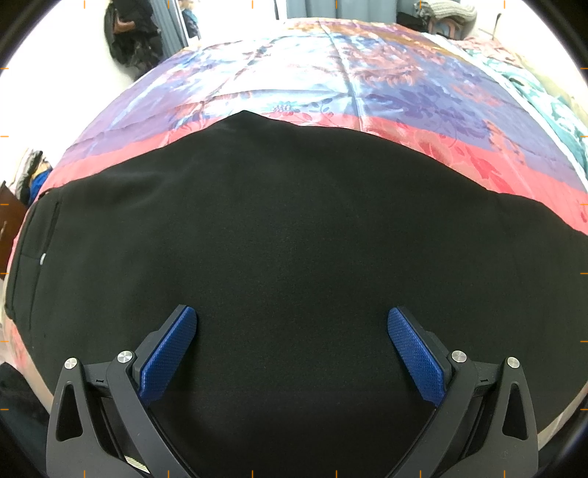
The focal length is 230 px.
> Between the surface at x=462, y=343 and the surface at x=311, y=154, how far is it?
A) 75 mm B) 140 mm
B)
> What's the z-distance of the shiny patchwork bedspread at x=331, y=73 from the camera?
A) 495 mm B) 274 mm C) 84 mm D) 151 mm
B)
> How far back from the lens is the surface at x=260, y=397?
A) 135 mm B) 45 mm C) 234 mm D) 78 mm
D)
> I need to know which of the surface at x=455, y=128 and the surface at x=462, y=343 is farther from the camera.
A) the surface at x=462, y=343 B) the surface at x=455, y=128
B)
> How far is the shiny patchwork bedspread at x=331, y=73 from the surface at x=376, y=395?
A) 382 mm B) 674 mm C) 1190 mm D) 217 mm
A)
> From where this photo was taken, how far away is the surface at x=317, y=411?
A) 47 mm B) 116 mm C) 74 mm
C)
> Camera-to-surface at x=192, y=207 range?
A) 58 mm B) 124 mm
B)
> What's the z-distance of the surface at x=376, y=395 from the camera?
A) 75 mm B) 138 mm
A)
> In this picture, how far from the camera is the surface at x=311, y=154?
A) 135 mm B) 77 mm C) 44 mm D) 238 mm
A)
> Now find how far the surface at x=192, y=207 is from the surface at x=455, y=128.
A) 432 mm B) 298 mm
B)
